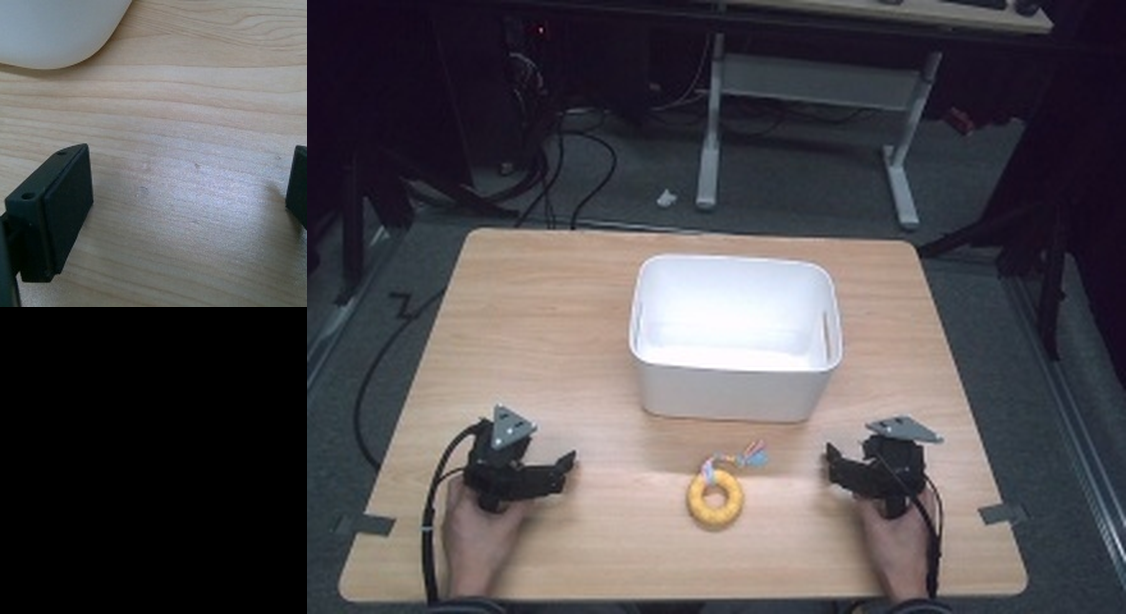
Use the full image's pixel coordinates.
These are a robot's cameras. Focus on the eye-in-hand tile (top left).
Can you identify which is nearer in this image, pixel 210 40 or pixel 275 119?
pixel 275 119

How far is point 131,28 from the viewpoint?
0.148 metres

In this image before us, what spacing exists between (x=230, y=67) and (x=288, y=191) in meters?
0.066

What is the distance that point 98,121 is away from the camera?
0.121 m

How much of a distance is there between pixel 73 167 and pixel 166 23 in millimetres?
106

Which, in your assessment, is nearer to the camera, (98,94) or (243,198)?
(243,198)

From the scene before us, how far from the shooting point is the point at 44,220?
0.064 meters

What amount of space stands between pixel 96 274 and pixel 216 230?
4.3 centimetres

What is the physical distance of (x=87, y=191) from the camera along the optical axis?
0.095m

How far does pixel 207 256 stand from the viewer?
0.306ft

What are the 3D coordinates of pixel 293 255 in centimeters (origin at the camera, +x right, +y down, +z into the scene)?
(4.8, 3.5, 9.2)

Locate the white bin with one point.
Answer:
(17,31)

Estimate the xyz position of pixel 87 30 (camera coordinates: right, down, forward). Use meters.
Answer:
(-0.027, -0.051, 0.117)

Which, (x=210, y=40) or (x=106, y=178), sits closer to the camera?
(x=106, y=178)

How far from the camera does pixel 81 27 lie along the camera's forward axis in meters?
0.115

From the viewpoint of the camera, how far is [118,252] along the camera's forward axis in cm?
9.5

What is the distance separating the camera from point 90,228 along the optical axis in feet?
0.327

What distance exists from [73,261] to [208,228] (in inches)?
1.88
